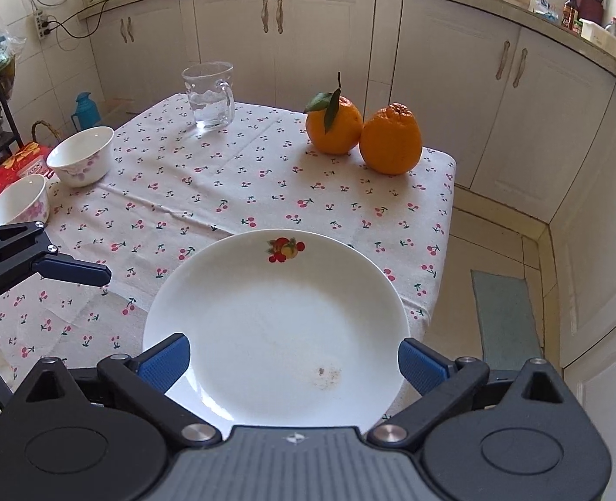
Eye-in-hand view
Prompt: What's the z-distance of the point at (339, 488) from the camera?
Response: Approx. 0.038 m.

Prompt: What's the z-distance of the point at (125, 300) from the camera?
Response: Approx. 0.262 m.

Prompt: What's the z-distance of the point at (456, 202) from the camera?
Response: Approx. 1.175 m.

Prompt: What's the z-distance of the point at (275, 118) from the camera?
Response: Approx. 0.494 m.

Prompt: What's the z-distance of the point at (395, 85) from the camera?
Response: Approx. 0.980 m.

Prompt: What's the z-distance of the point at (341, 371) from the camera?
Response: Approx. 0.218 m.

